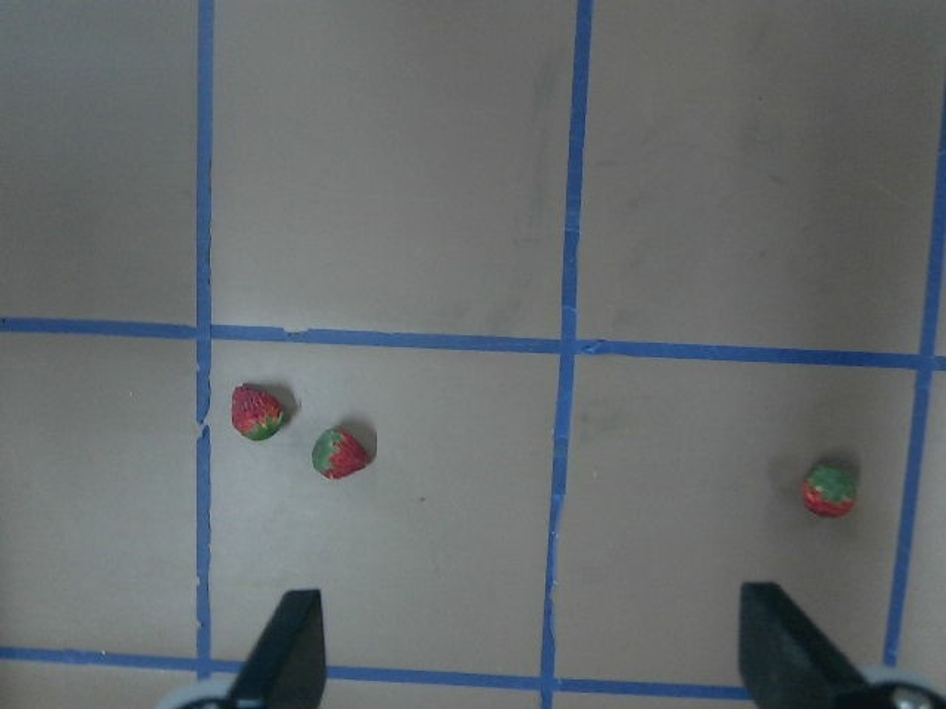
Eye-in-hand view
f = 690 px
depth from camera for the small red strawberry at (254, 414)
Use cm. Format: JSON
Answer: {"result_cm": 44.1}
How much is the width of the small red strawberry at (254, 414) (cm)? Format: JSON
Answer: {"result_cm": 3.3}
